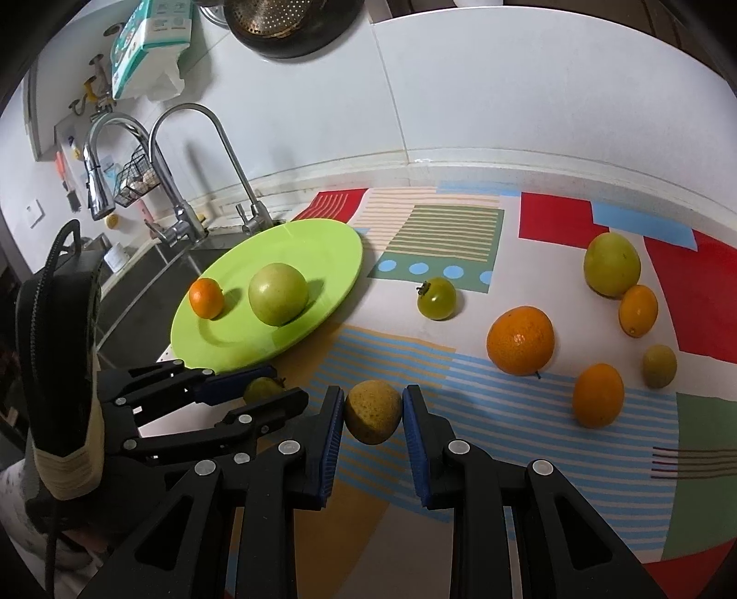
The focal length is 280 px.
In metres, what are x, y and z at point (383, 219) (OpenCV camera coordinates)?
(0.013, -0.118, 0.328)

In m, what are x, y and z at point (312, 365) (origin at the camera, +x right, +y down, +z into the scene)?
(-0.043, 0.035, 0.201)

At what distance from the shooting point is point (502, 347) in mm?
143

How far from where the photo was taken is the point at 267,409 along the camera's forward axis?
14.3 cm

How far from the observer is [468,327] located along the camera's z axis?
0.190 meters

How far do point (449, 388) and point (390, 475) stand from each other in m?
0.062

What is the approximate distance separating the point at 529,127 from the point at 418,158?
15.3 cm

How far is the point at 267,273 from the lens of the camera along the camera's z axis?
0.689 ft

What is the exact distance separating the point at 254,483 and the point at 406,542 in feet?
0.312

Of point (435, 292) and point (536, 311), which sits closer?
point (536, 311)

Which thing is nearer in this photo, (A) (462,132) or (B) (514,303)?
(B) (514,303)

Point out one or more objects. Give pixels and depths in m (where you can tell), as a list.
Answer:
- patterned cloth (460, 230): 0.271 m
- green tomato (436, 299): 0.188 m
- yellow-brown fruit (373, 412): 0.110 m
- green-yellow apple (612, 263): 0.145 m
- small green fruit (659, 366)

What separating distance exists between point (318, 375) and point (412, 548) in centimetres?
12.8

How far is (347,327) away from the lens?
219mm

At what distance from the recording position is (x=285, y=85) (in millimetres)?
304

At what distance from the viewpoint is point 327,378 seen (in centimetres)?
18.9

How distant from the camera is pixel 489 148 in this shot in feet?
0.913
